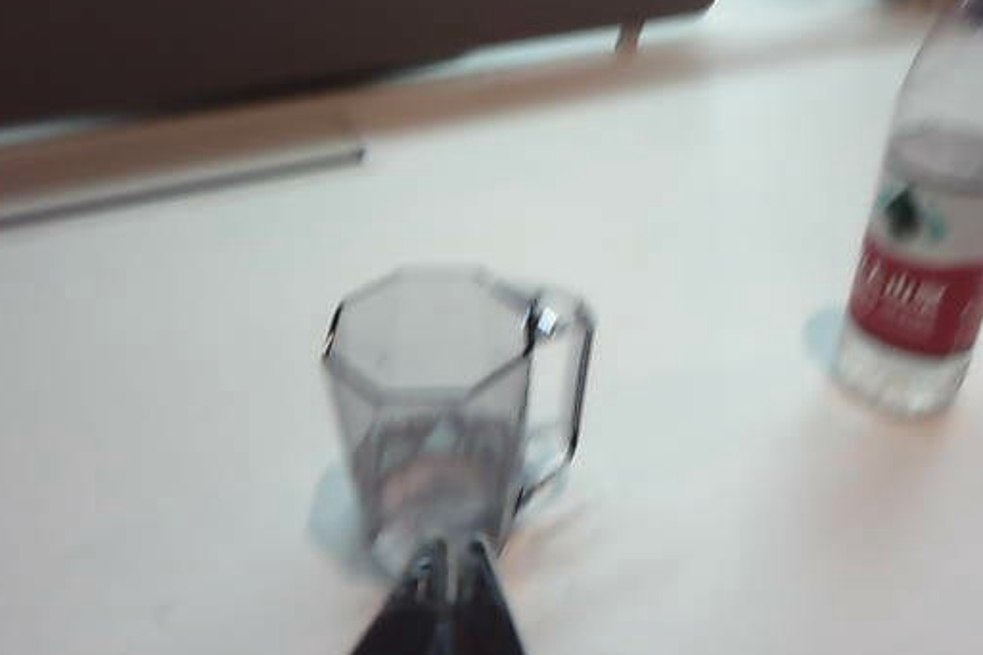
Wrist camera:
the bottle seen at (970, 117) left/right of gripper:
Right
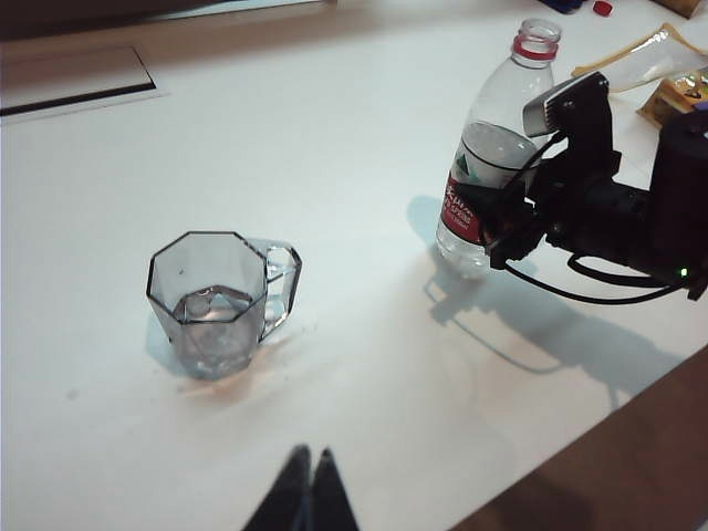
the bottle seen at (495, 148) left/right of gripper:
Right
